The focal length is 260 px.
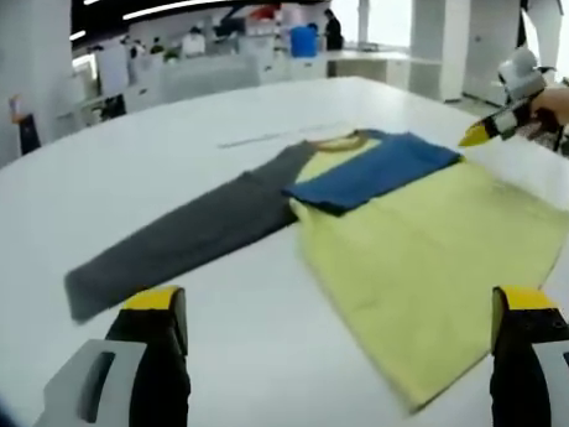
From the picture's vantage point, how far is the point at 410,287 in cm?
21.1

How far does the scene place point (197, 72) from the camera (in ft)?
3.22

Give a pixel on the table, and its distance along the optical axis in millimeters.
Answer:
(116, 173), 459 millimeters

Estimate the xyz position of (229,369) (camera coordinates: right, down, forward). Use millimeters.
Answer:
(-48, 120, 174)

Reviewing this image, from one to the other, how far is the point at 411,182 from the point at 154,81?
2.37 meters

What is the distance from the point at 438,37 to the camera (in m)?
2.92

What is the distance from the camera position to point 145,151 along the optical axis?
21.03 inches

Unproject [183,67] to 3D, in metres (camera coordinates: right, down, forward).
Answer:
(-0.470, -0.601, 0.957)

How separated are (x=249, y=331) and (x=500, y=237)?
0.29 metres

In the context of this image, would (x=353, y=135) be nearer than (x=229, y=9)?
Yes

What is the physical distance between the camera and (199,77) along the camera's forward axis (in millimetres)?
988

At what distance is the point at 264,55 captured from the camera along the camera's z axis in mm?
2071

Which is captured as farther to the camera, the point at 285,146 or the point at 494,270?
the point at 285,146

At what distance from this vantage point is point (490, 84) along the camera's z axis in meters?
3.16

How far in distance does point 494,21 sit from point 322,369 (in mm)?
5383

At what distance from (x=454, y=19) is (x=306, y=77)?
3024 millimetres

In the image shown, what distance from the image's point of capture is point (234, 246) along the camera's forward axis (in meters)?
0.28

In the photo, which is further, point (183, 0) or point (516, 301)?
point (183, 0)
